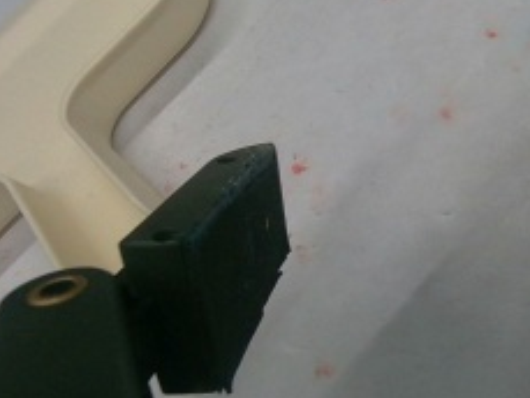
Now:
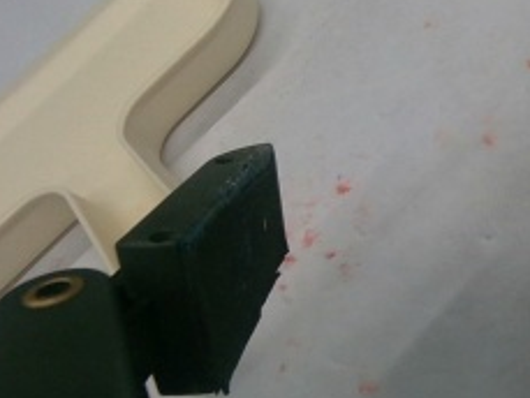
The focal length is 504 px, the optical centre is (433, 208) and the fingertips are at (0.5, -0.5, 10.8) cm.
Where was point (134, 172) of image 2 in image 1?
[81, 158]
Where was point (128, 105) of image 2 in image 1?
[71, 87]
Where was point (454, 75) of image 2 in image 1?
[412, 47]
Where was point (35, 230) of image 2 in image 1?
out of view
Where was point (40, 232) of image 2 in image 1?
out of view
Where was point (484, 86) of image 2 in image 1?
[443, 58]
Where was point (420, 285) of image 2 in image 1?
[378, 265]
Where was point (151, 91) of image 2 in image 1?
[96, 71]
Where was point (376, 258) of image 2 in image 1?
[332, 238]
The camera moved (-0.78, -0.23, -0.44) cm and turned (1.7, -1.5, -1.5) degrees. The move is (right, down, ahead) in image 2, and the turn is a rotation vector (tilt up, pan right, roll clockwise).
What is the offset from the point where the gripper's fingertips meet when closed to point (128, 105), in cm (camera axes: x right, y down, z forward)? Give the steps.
Same point in image 1: (71, 87)
Lens distortion: small
Without the rotation = (71, 87) rotated by (-1.7, 1.5, 1.5) degrees = (96, 96)
Parallax in x = 96 - 128 = -32 px
Pixels from centre = 96 - 433 = -337 px
Depth = (focal length · move right - pixels from centre · move ahead) / parallax = (504 · (-0.78) - (-337) · (-0.44)) / (-32) = (-393.12 - 148.28) / (-32) = -541.4 / (-32) = 16.9 cm
Right of the camera = (x - centre x) · depth / focal length = (128 - 433) · 16.9 / 504 = -10.2 cm
Down from the camera = (y - centre y) · depth / focal length = (105 - 208) · 16.9 / 504 = -3.5 cm
Offset = (right, down, depth) - fingertips = (-10.2, -3.5, 16.9) - (0.5, -0.5, 10.8) = (-10.7, -3.0, 6.1) cm
Would closing now pinch that exact spot? no
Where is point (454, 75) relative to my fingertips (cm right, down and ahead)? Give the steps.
Same point in image 1: (412, 47)
Lens distortion: small
Without the rotation = (412, 47) rotated by (-1.7, 1.5, 1.5) degrees = (429, 63)
Parallax in x = 429 - 454 = -25 px
Pixels from centre = 429 - 433 = -4 px
Depth = (focal length · move right - pixels from centre · move ahead) / parallax = (504 · (-0.78) - (-4) · (-0.44)) / (-25) = (-393.12 - 1.76) / (-25) = -394.88 / (-25) = 15.8 cm
Right of the camera = (x - centre x) · depth / focal length = (454 - 433) · 15.8 / 504 = 0.7 cm
Down from the camera = (y - centre y) · depth / focal length = (75 - 208) · 15.8 / 504 = -4.2 cm
Offset = (right, down, depth) - fingertips = (0.7, -4.2, 15.8) - (0.5, -0.5, 10.8) = (0.2, -3.7, 5.0) cm
Would closing now pinch that exact spot? no
